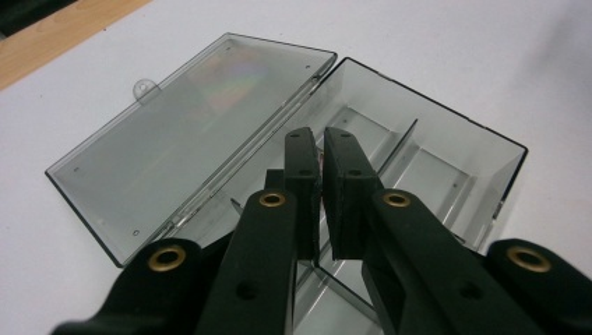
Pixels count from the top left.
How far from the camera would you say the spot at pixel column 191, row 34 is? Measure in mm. 289 mm
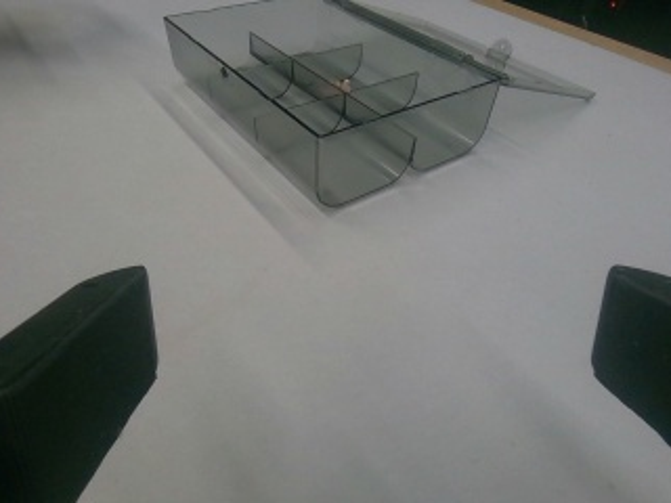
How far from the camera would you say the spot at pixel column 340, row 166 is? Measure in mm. 217 mm
